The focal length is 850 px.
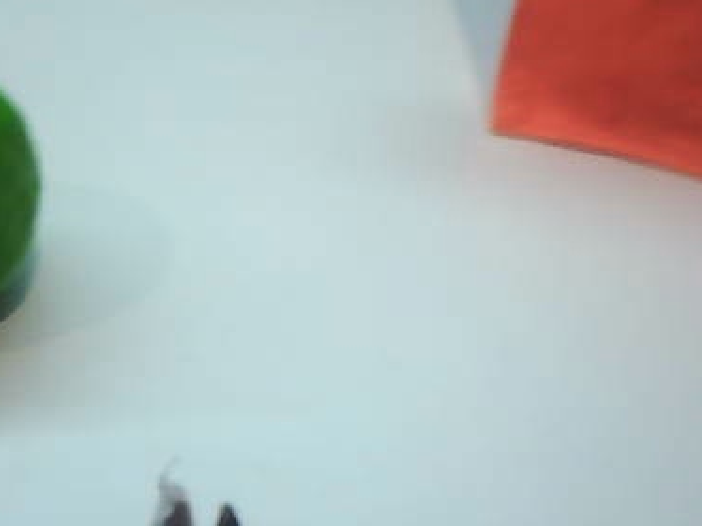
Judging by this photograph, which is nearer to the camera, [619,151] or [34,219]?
[34,219]

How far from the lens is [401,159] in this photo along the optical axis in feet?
1.220

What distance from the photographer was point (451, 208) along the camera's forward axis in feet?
1.152

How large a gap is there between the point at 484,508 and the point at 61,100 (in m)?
0.240

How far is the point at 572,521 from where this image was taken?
0.809 feet

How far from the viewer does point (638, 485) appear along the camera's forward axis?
10.29 inches

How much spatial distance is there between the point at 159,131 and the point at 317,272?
0.339ft

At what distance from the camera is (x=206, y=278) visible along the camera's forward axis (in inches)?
11.51

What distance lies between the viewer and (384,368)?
0.276 m

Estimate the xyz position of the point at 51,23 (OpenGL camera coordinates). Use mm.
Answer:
(-148, 118, -408)

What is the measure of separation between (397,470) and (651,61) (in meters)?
0.250

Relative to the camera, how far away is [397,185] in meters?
0.356

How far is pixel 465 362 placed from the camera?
0.937 feet

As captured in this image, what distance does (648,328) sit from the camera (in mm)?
315

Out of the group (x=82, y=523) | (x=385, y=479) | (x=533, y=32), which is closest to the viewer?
(x=82, y=523)

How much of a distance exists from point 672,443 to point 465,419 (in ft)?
0.211

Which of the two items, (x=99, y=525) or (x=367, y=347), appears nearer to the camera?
(x=99, y=525)

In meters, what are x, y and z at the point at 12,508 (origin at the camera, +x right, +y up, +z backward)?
(-0.084, -0.061, -0.213)

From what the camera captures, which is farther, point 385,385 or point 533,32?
point 533,32

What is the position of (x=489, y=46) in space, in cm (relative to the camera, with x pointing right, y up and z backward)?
(7.7, 12.0, -47.5)

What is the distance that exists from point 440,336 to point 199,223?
0.318ft

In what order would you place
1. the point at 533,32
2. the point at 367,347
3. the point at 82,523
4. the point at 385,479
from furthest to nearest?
the point at 533,32, the point at 367,347, the point at 385,479, the point at 82,523

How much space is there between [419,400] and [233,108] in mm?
172
